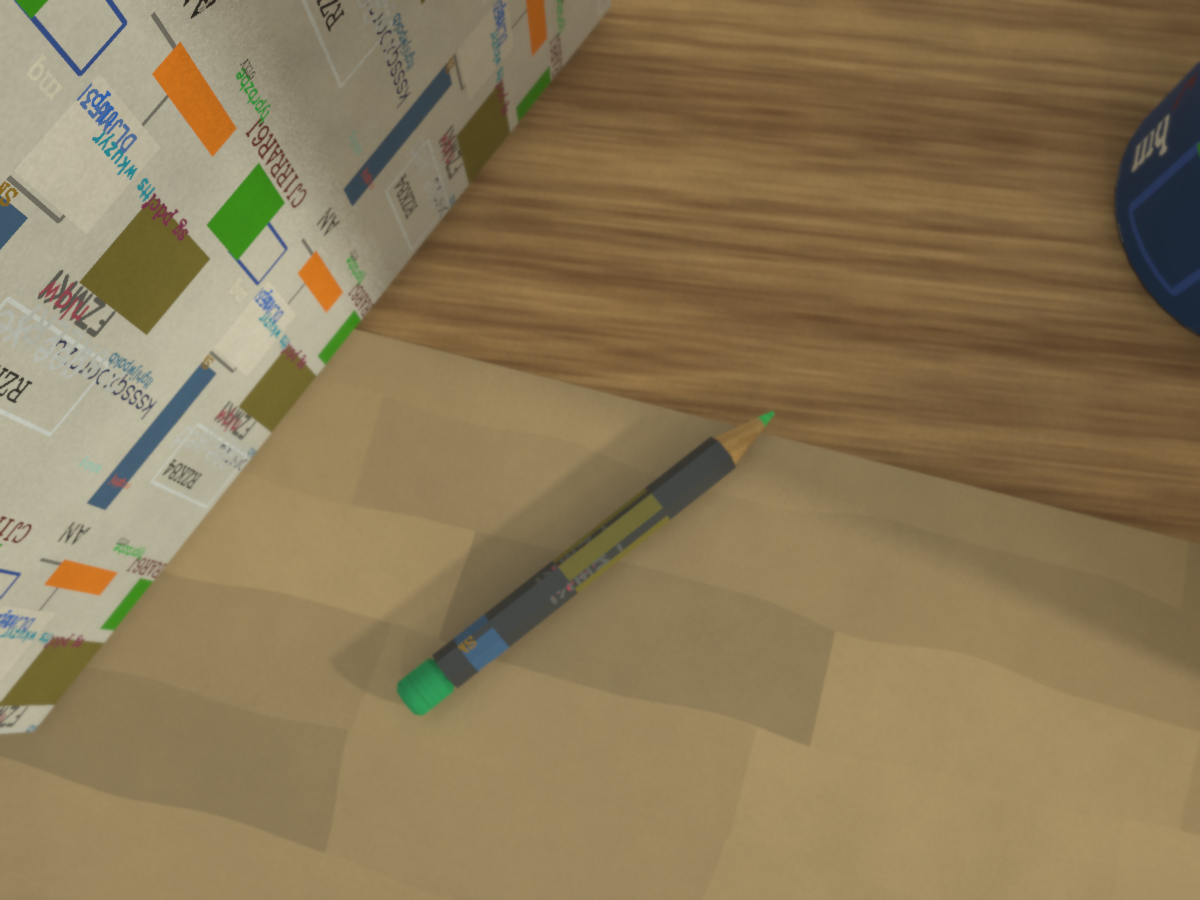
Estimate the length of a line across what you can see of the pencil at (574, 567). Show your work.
Physical size: about 9.3 cm
Endpoints: (405, 702), (772, 412)
Size in the image = sqrt((772 - 405)^2 + (702 - 412)^2) = 468 px
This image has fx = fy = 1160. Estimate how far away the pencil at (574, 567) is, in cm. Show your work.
Distance = focal length * physical size / size in the image = 1160 * 9.3 / 468 = 23.1 cm
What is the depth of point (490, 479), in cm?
24.0
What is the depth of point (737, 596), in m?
0.235
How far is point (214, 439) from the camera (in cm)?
21.9
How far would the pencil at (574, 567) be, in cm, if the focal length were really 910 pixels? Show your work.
Distance = focal length * physical size / size in the image = 910 * 9.3 / 468 = 18.1 cm
